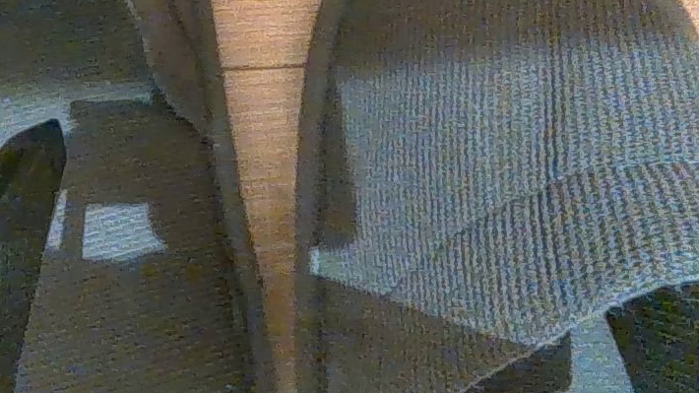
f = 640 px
Q: Give the depth of the spot at pixel [158, 142] relative to the camera.
A: 16.3 centimeters
Q: How far is the spot at pixel [77, 303] to the spot at pixel [118, 12]?
A: 7.7 centimeters
Q: Work out how far the spot at pixel [118, 12] is from the camera's viewpoint.
A: 16.1 centimeters
Q: depth of the spot at pixel [249, 170]
A: 18.1 centimeters
Q: how far away is the spot at pixel [365, 0] from the camera in this shot
A: 16.6 centimeters
